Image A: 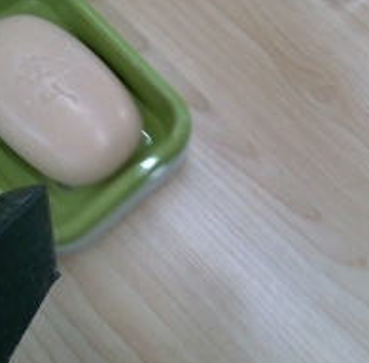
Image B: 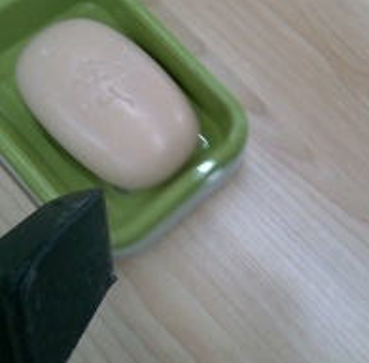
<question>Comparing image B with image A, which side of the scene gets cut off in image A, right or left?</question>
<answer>left</answer>
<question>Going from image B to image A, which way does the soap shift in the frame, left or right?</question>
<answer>left</answer>
